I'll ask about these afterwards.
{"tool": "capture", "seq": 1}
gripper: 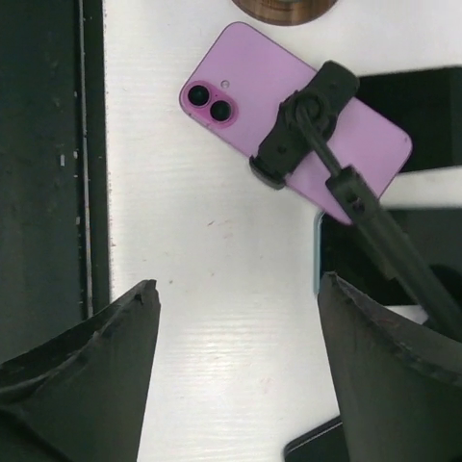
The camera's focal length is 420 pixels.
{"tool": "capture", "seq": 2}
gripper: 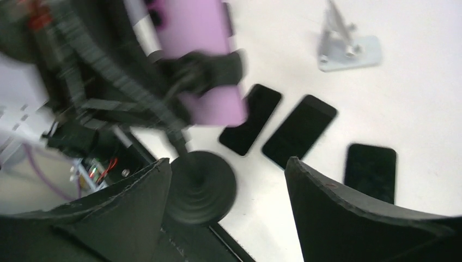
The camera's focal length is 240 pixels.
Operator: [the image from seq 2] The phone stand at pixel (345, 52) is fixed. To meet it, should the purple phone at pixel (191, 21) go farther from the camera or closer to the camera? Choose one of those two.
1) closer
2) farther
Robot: 2)
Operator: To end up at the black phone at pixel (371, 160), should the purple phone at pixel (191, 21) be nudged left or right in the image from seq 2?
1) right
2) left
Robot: 1)
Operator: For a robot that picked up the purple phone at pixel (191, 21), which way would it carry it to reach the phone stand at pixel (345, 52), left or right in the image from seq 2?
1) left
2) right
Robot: 2)
